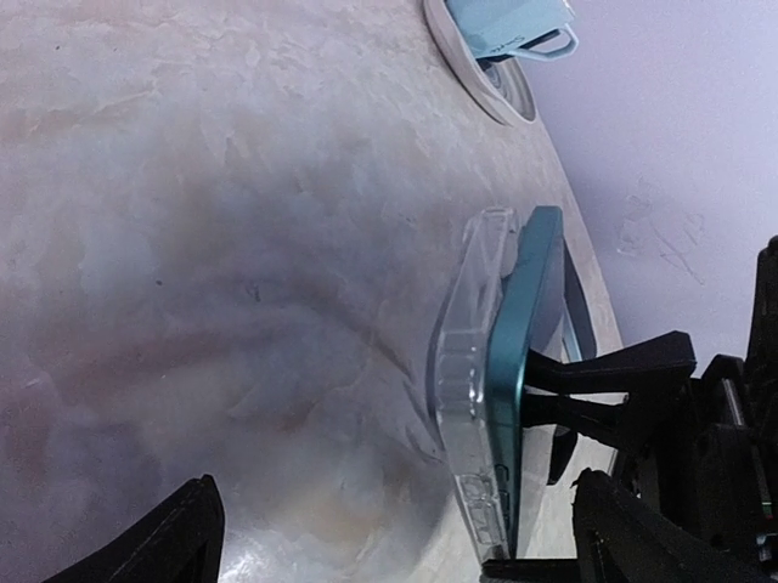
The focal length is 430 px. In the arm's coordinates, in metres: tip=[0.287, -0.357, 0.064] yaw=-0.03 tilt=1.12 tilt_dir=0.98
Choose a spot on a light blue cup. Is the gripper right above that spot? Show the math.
Light blue cup: pixel (495, 27)
Spot straight below the gripper: (269, 492)
Error right in the image ≈ 0.130 m
Error up in the image ≈ 0.343 m
Image right, in the arm's axes = (cos(yaw), sin(yaw)) = (cos(-0.03), sin(-0.03)) = (1.000, -0.030)
Image up, in the arm's axes = (-sin(yaw), cos(yaw)) = (0.030, 1.000)
Move = error right × image right + error up × image up = 0.130 × (1.000, -0.030) + 0.343 × (0.030, 1.000) = (0.140, 0.339) m
Target = tip + move = (0.287, -0.357) + (0.140, 0.339) = (0.427, -0.018) m
Length of the move = √(0.140² + 0.339²) = 0.367 m
Lined up (within 0.02 m)? 0.367 ≥ 0.02, so no
